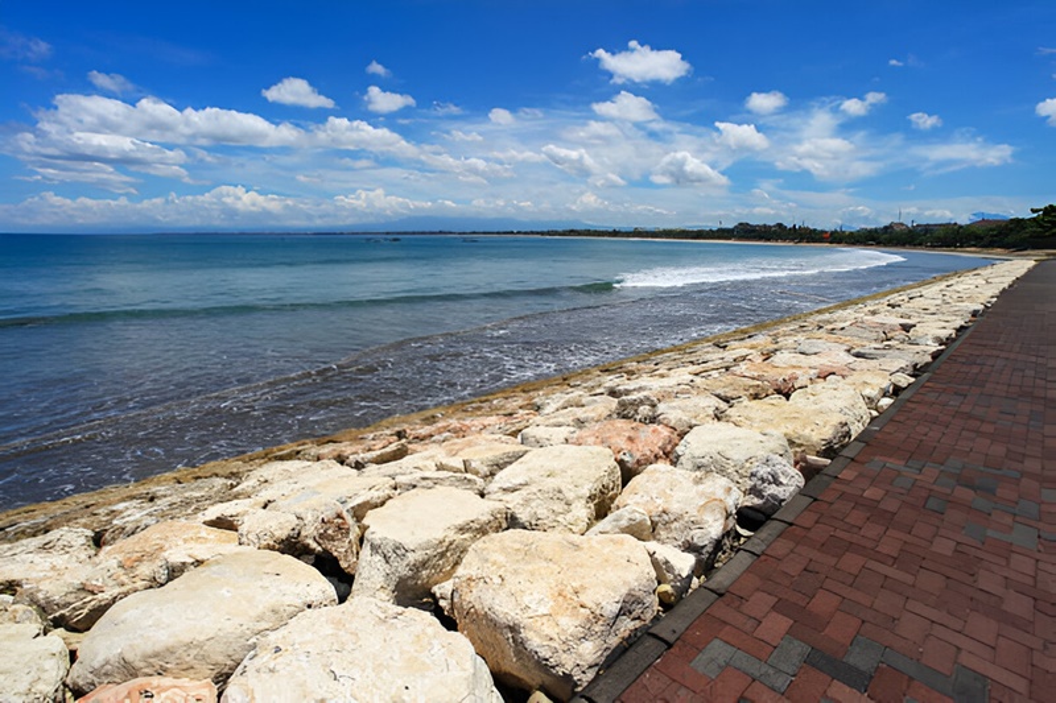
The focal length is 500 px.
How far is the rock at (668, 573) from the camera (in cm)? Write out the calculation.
Endpoints: (667, 544), (667, 606)
True span ≈ 33.4 cm
Apparent span = 606 - 544 = 62 px
Depth = focal length * true span / apparent span = 500 * 33.4 / 62 = 269.4 cm
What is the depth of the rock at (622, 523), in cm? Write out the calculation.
Endpoints: (588, 530), (651, 537)
True span ≈ 38.9 cm
Apparent span = sqrt((651 - 588)^2 + (537 - 530)^2) = 63 px
Depth = focal length * true span / apparent span = 500 * 38.9 / 63 = 308.7 cm
